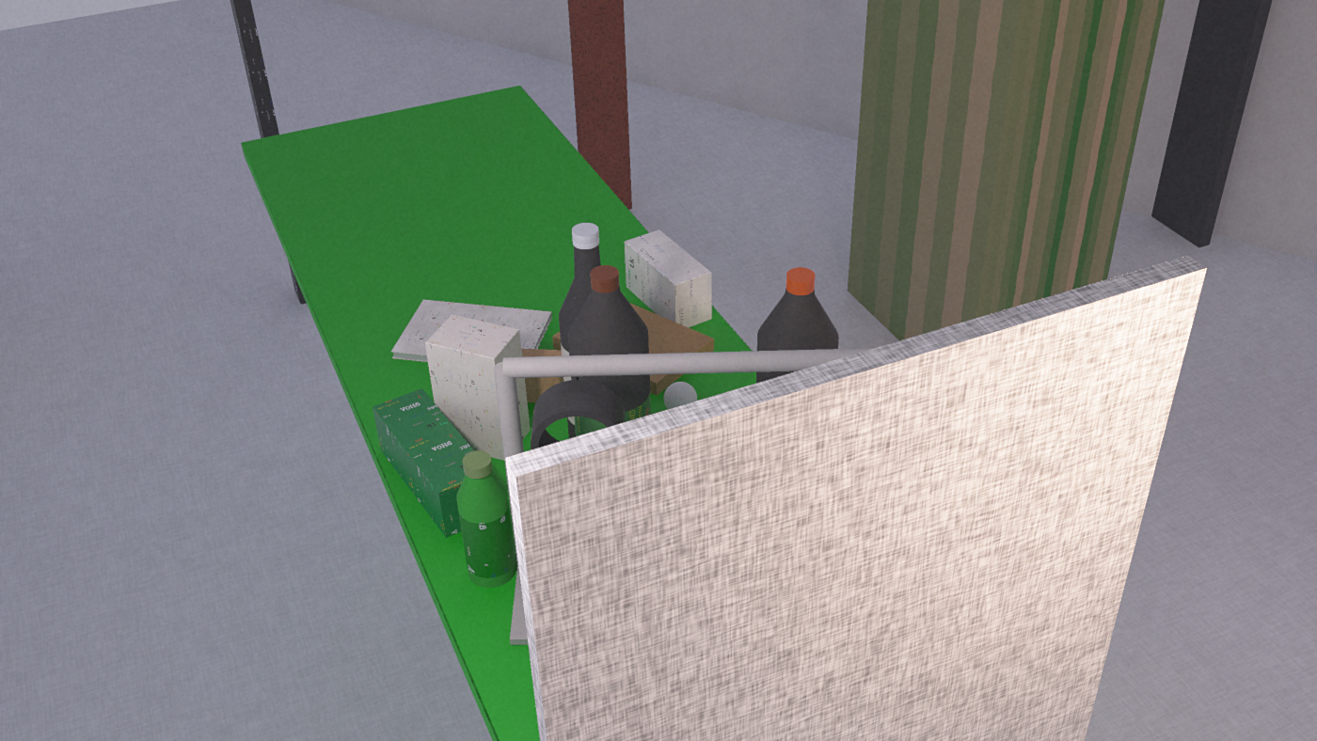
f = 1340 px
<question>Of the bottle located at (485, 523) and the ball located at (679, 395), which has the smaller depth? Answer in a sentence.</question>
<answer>Pretty sure it's the bottle.</answer>
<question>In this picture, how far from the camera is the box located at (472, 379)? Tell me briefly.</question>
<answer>1.59 m.</answer>
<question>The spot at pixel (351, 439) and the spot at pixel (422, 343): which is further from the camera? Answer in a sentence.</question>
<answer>The spot at pixel (351, 439) is further away.</answer>
